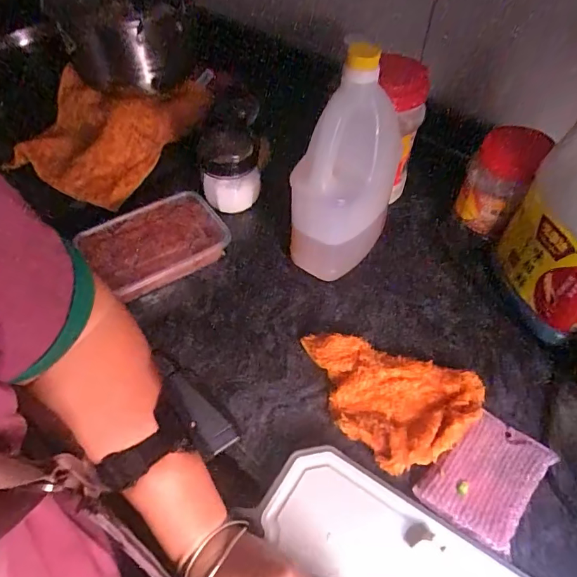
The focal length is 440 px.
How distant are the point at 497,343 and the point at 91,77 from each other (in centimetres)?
63.2

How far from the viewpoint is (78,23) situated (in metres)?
0.58

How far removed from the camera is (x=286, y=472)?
39.5cm

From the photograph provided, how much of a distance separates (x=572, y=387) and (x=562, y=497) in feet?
0.37

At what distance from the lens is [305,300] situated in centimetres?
52.5

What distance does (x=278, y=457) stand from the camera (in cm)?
42.1

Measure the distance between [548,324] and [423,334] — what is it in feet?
0.42

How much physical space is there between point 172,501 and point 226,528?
0.05 metres

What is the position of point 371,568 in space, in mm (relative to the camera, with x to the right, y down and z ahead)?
(65, 221, 347)

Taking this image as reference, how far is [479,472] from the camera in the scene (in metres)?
0.40

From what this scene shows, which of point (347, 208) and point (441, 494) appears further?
point (347, 208)

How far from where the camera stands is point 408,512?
0.38 meters

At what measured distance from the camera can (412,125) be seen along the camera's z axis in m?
0.52

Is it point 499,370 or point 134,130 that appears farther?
point 134,130

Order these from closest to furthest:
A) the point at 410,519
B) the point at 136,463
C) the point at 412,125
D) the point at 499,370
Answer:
the point at 136,463 < the point at 410,519 < the point at 499,370 < the point at 412,125

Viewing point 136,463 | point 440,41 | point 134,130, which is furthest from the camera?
point 134,130

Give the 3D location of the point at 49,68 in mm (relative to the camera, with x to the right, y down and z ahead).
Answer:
(-352, -324, 645)

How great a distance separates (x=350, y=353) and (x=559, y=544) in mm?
238

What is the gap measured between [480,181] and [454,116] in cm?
9.3

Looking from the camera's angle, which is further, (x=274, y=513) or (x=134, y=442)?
(x=274, y=513)

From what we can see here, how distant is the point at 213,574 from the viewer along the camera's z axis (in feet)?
1.00

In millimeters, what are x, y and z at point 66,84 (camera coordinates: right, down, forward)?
(-326, -299, 644)

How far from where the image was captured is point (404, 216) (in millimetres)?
601
